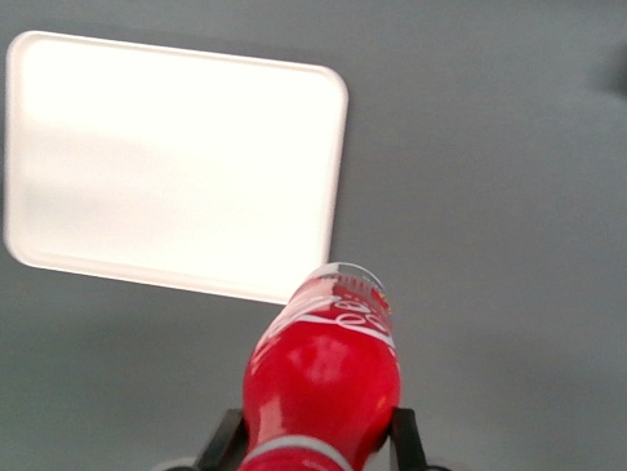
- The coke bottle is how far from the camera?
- About 0.126 meters.
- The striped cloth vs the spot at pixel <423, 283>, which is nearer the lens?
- Striped cloth not found.
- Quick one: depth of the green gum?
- Green gum not found.
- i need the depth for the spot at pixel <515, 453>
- About 0.578 meters.
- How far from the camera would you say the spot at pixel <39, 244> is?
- About 0.613 meters.
